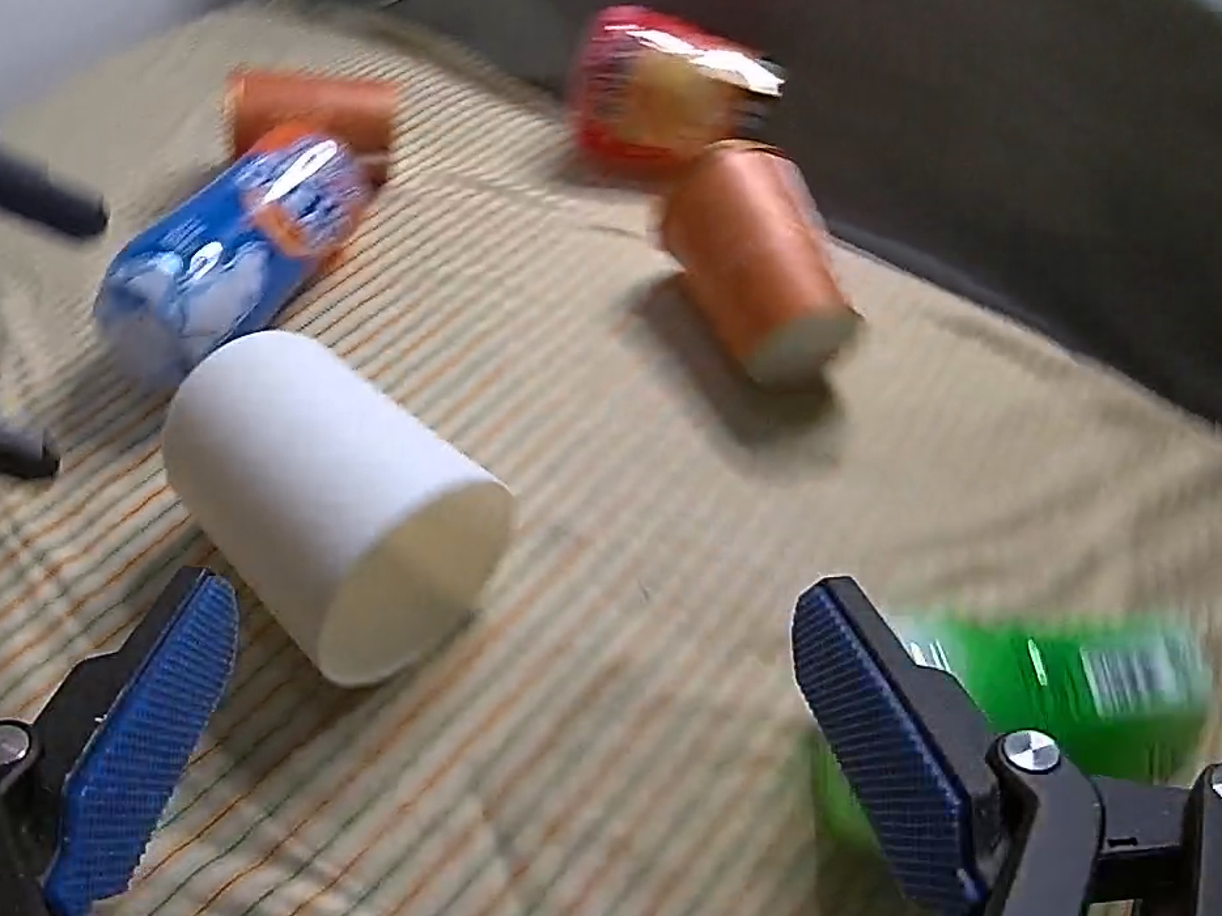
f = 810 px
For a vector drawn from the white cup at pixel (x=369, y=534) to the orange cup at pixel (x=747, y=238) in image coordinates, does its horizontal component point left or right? Right
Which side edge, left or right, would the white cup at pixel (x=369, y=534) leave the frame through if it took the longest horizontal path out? Right
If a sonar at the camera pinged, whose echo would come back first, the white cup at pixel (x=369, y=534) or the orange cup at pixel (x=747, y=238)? The white cup
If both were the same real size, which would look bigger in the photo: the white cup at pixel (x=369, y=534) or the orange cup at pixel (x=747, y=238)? The white cup
